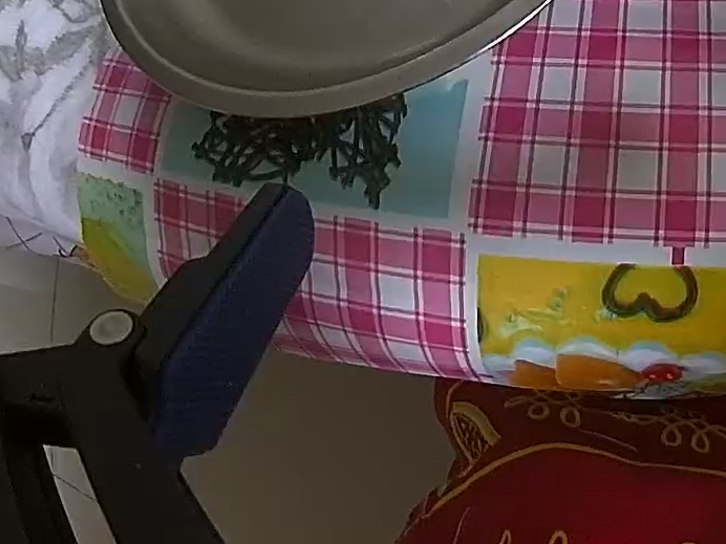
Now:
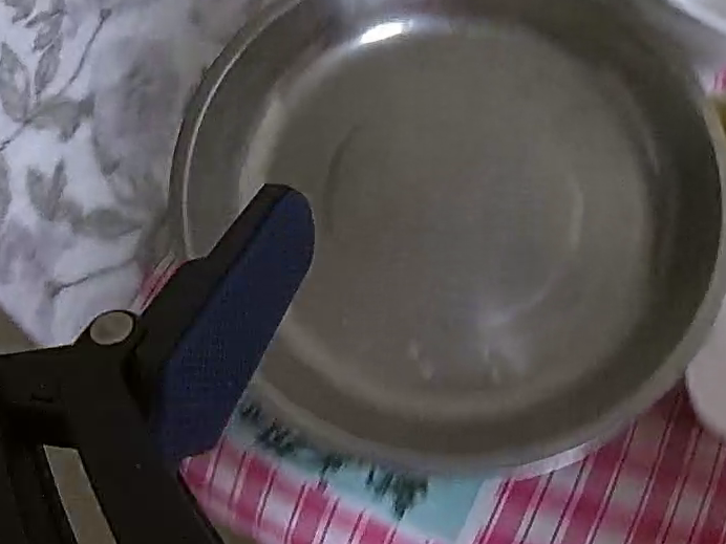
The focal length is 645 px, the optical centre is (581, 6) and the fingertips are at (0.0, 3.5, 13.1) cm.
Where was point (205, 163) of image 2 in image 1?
out of view
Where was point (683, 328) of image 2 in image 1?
out of view
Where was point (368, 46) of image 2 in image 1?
out of view
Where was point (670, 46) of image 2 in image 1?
out of view
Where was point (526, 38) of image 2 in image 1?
out of view
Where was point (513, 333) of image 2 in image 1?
out of view
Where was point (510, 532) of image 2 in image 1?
[509, 182]
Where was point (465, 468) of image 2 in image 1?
[407, 73]
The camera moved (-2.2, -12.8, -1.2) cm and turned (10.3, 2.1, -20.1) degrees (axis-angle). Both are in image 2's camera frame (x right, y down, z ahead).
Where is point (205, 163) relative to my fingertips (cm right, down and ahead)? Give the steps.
In image 1: out of view, so can't triangulate
Depth by eye ~ 23.2 cm
Right of the camera ~ -15.8 cm
Down from the camera ~ 6.6 cm
From the fingertips = (right, down, depth) - fingertips = (-15.8, 6.6, 23.2) - (0.0, 3.5, 13.1) = (-15.8, 3.1, 10.1) cm
Between the fingers? no
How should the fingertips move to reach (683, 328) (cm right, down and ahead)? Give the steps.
In image 1: out of view, so can't triangulate
Depth by eye ~ 21.9 cm
Right of the camera ~ 3.9 cm
Down from the camera ~ 12.1 cm
From the fingertips = (right, down, depth) - fingertips = (3.9, 12.1, 21.9) - (0.0, 3.5, 13.1) = (3.9, 8.6, 8.8) cm
Between the fingers? no
